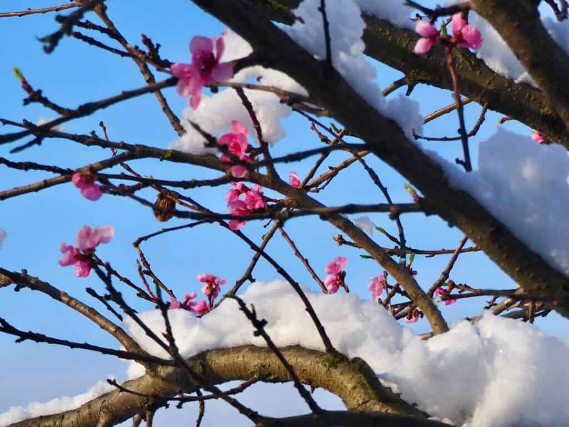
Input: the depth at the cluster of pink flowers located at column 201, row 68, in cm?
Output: The distance between the lens and the cluster of pink flowers located at column 201, row 68 is 45.2 cm.
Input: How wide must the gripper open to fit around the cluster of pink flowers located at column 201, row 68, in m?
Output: The cluster of pink flowers located at column 201, row 68 has a width of 0.038 m.
